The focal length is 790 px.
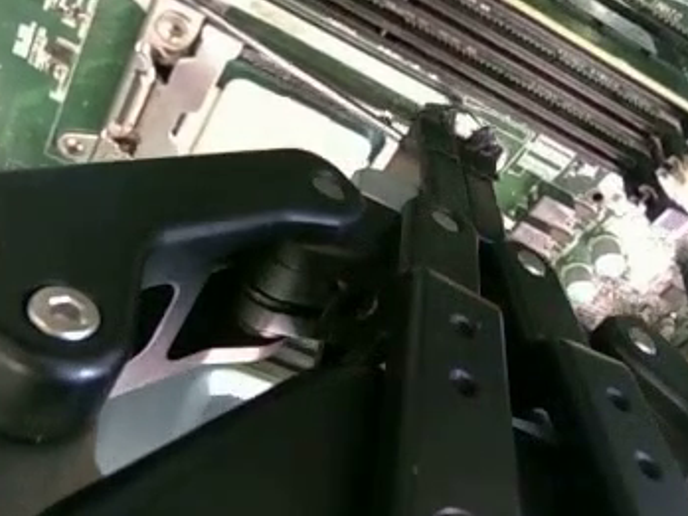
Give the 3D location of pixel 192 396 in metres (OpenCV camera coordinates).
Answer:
(-0.049, 0.044, 0.259)

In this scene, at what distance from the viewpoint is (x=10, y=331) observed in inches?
2.72

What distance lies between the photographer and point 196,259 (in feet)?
0.31

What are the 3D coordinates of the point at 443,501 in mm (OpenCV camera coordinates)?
(8, 20, 67)

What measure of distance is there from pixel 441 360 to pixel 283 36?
0.12m

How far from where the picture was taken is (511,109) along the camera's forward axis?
0.604ft

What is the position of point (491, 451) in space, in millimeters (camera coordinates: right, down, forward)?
(14, 18, 75)

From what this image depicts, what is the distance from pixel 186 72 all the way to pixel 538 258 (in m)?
0.10

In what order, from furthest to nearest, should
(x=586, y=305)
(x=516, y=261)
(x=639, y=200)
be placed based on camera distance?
(x=586, y=305)
(x=639, y=200)
(x=516, y=261)

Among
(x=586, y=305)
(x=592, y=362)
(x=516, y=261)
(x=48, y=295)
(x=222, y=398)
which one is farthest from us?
(x=222, y=398)

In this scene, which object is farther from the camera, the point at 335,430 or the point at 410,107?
the point at 410,107

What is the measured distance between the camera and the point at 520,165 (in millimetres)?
200

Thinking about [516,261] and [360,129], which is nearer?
[516,261]

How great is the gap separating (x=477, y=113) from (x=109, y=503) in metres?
0.15

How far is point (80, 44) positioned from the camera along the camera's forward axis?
191 mm

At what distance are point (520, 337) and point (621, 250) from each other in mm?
121

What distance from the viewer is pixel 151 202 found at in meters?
0.09

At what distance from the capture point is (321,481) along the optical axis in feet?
0.24

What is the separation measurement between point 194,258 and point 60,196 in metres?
0.02

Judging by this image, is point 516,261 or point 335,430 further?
point 516,261

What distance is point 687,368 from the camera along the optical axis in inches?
4.49

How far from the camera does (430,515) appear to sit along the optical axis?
6.5 centimetres

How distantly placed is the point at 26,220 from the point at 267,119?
11.3 centimetres
